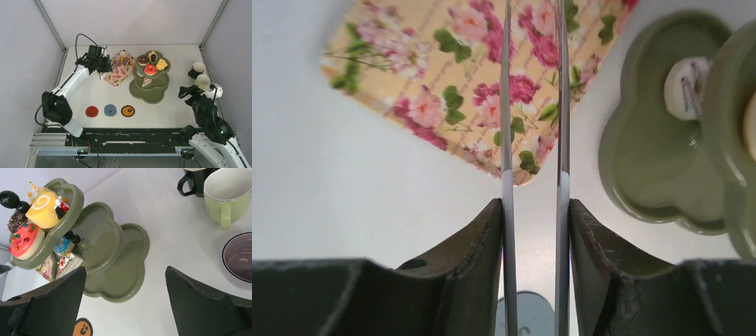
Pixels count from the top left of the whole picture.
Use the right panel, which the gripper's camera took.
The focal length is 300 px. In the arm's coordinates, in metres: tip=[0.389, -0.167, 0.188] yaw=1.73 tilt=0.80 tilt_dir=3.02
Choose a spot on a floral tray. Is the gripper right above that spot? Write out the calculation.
Floral tray: at (416, 78)
Spot straight below the gripper: (494, 168)
Error right in the picture ≈ -0.069 m
Error up in the picture ≈ 0.087 m
Picture right, in the arm's axes = (cos(yaw), sin(yaw)) = (cos(1.73), sin(1.73)) = (-0.159, 0.987)
Picture up, in the arm's axes = (-sin(yaw), cos(yaw)) = (-0.987, -0.159)
Move = error right × picture right + error up × picture up = -0.069 × (-0.159, 0.987) + 0.087 × (-0.987, -0.159) = (-0.075, -0.082) m
Goal = tip + move = (0.389, -0.167) + (-0.075, -0.082) = (0.314, -0.249) m
Length of the move = √((-0.075)² + (-0.082)²) = 0.111 m
Lined up (within 0.02 m)? 0.111 ≥ 0.02, so no
